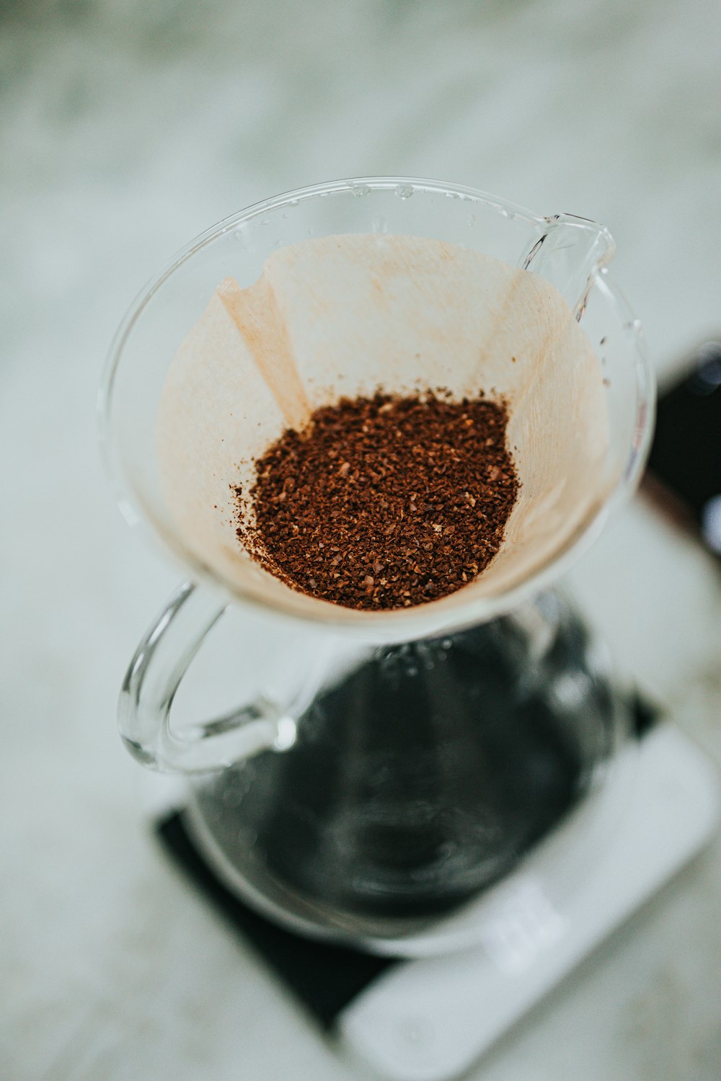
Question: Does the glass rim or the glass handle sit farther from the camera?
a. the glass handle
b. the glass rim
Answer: a

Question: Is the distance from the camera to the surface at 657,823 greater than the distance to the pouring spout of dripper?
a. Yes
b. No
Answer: a

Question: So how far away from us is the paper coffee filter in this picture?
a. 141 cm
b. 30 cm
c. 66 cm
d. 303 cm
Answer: b

